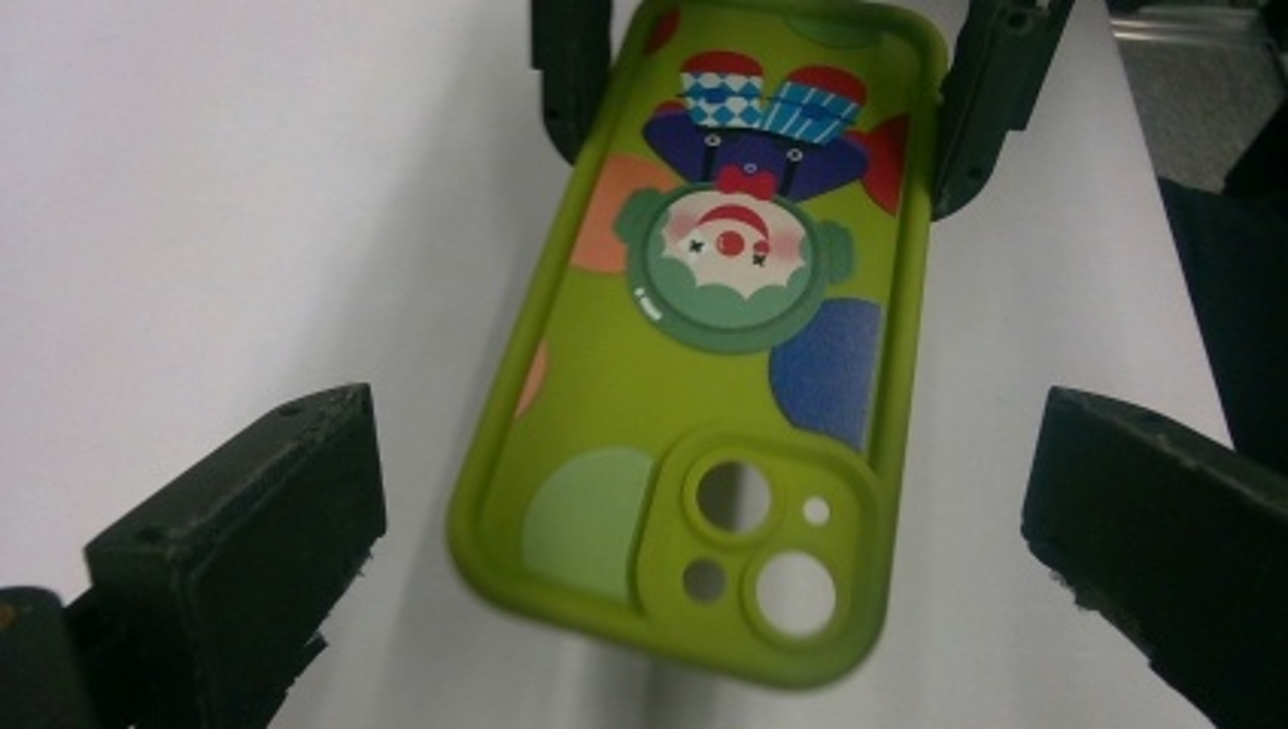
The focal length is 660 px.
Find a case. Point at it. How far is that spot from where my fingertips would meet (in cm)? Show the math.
Where the fingertips would meet: pixel (704, 402), depth ~ 11.2 cm
Case: pixel (715, 350), depth ~ 12.4 cm
Ahead = object depth - fingertip depth = 12.4 - 11.2 = 1.2 cm
Right of the fingertips ~ 0.3 cm
Down from the fingertips ~ -0.9 cm
Straight-line distance = sqrt(ahead**2 + right**2 + down**2) = sqrt(1.2**2 + 0.3**2 + (-0.9)**2) = 1.5 cm
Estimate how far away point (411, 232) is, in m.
0.214
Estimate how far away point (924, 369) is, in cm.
19.2
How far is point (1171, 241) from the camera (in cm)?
21.2
